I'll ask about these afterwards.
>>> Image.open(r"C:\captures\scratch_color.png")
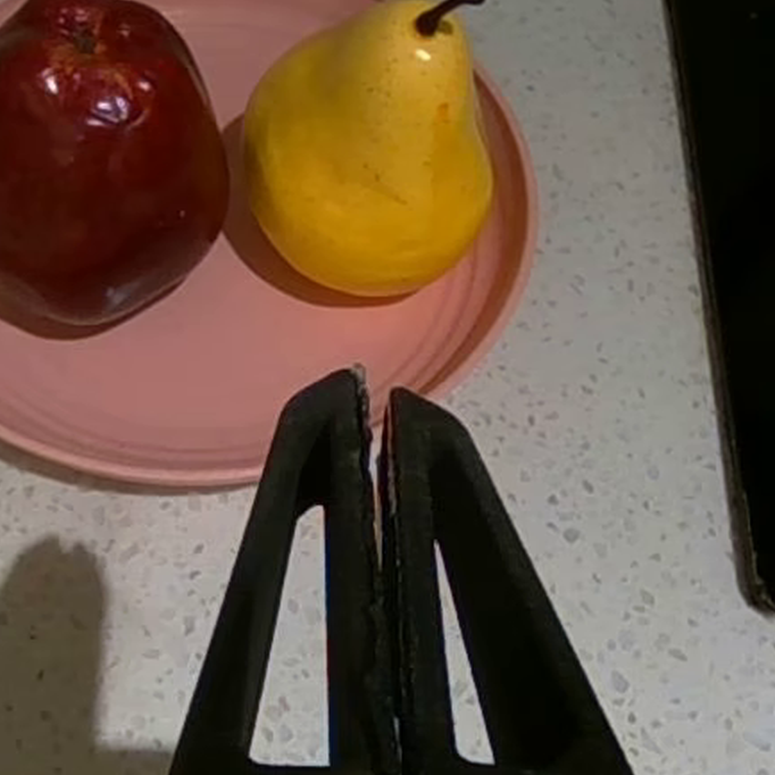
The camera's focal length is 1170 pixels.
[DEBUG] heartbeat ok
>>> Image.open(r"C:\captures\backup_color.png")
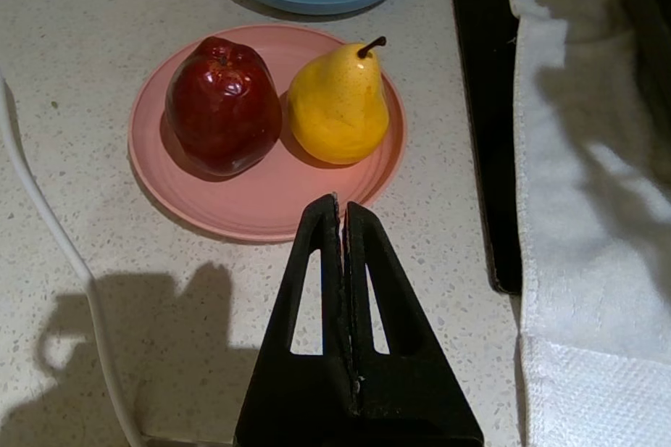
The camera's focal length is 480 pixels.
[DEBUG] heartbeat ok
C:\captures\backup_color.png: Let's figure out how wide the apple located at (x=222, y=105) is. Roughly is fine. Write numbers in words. seven centimetres
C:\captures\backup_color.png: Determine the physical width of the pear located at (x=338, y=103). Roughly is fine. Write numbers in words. seven centimetres
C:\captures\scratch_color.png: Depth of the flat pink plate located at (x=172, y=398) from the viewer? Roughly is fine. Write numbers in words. thirty-three centimetres
